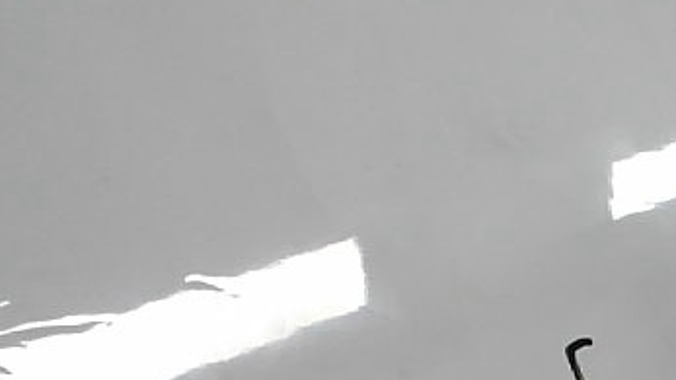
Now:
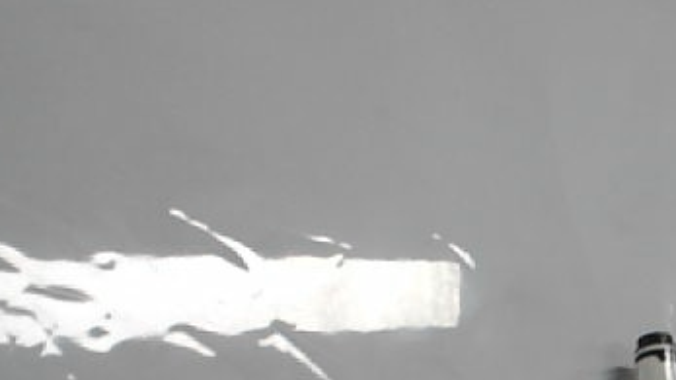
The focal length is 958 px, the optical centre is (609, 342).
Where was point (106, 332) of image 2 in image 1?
out of view
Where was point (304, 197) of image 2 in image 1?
[46, 286]
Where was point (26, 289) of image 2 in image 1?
out of view
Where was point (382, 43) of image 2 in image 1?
[81, 108]
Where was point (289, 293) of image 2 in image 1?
out of view
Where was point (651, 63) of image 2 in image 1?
[371, 33]
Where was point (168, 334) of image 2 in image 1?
out of view
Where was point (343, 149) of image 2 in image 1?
[72, 225]
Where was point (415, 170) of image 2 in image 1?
[153, 221]
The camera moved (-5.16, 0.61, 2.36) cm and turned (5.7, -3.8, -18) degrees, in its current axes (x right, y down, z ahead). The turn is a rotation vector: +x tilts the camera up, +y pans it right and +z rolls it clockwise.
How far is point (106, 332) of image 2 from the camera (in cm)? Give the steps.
In image 1: out of view, so can't triangulate
Depth by eye ~ 23.5 cm
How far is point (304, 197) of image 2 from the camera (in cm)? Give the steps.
In image 1: (46, 286)
Lens distortion: too large to triangulate
Depth by eye ~ 27.9 cm
